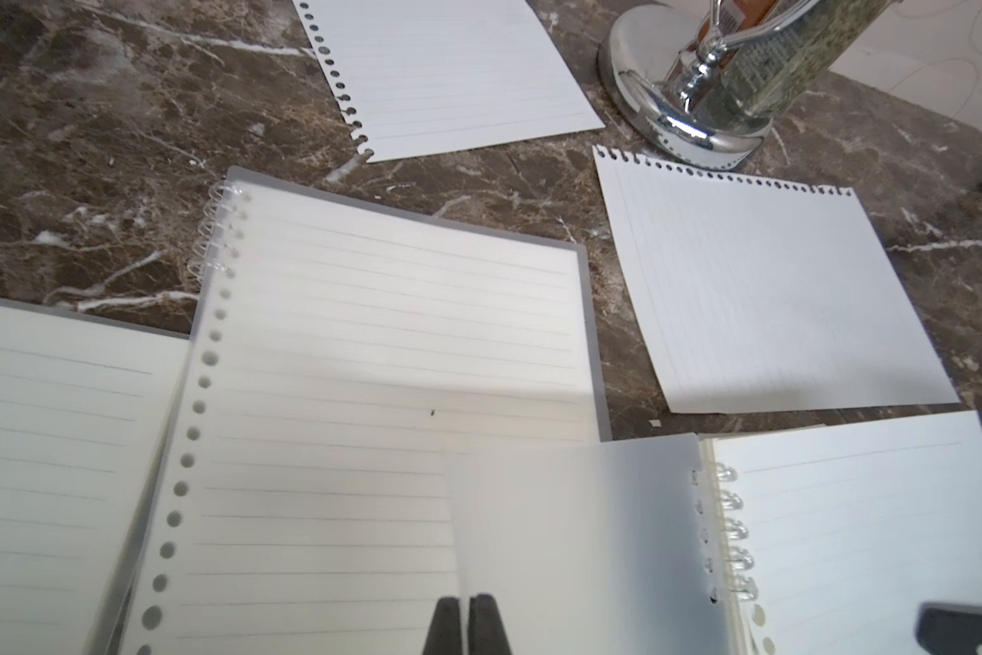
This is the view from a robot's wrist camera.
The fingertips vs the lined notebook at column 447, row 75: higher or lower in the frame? lower
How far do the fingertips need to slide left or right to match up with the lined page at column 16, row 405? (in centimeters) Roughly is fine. left 16 centimeters
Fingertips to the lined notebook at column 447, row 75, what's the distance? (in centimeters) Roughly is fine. 30 centimeters
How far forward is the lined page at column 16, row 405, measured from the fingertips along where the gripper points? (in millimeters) 67 millimeters
